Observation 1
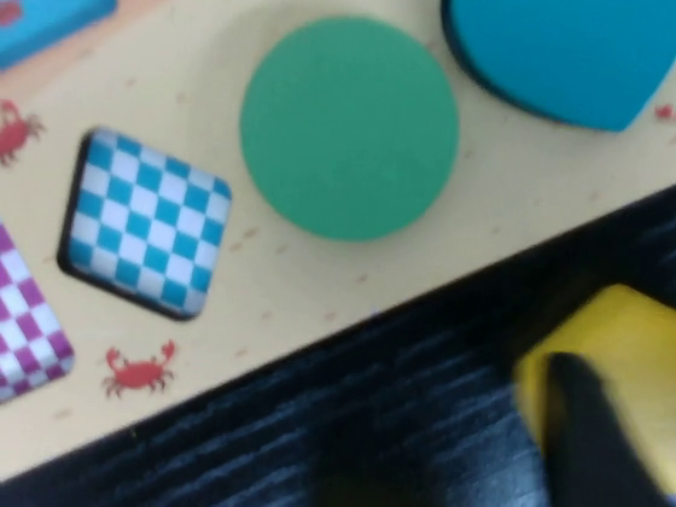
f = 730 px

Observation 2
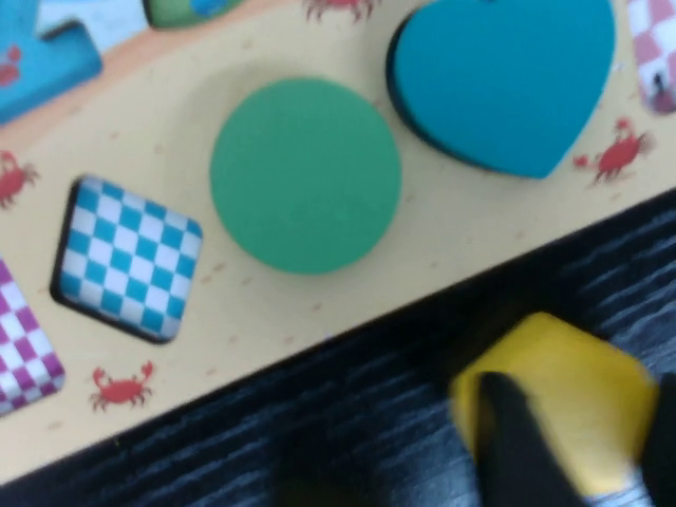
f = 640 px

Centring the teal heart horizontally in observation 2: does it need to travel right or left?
Left.
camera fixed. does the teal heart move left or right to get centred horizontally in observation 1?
Left.
